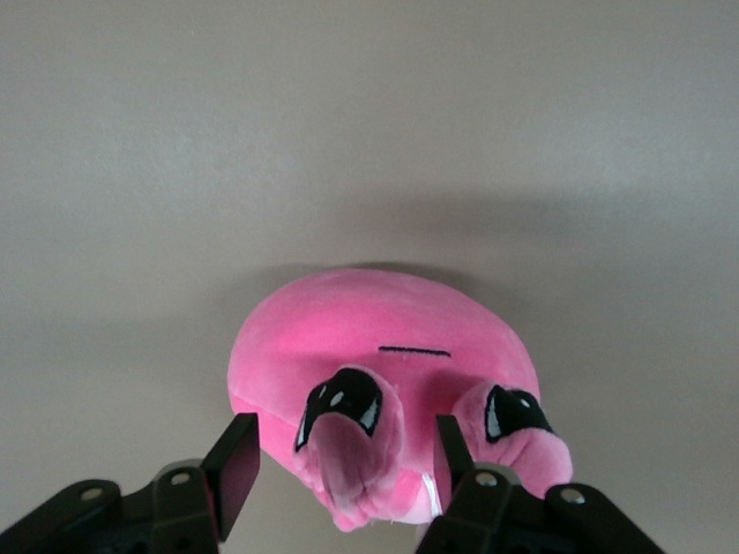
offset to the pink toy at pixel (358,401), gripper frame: right by 0.5 centimeters / up by 1.5 centimeters / forward by 1.0 centimeters
